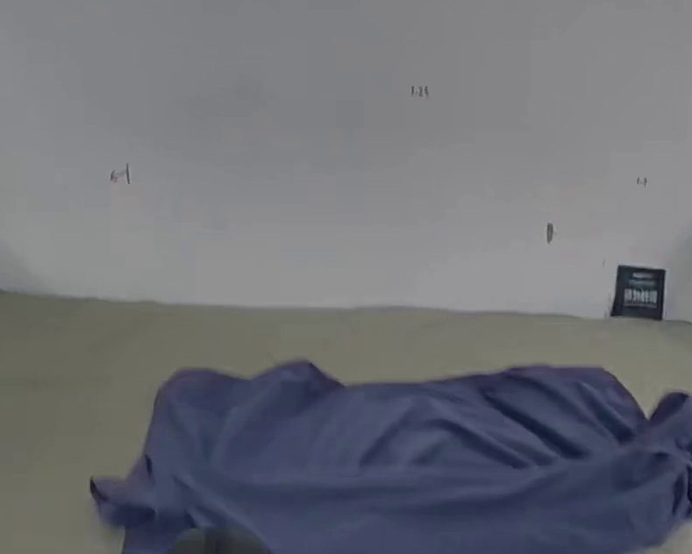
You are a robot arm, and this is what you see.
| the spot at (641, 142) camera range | 113 centimetres |
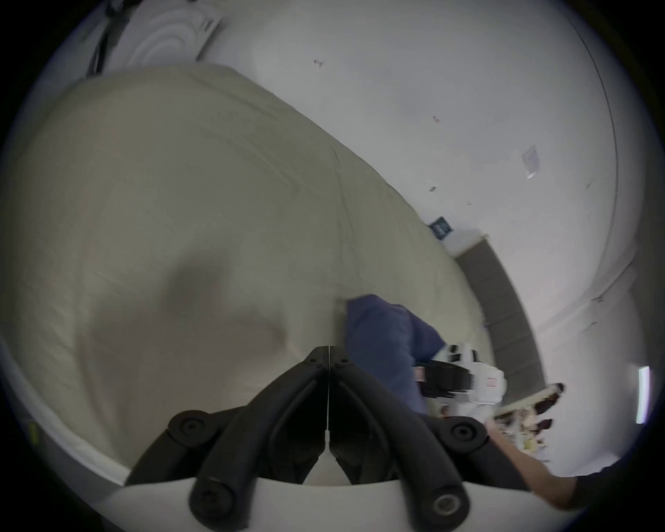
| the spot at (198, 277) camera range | 14 centimetres |
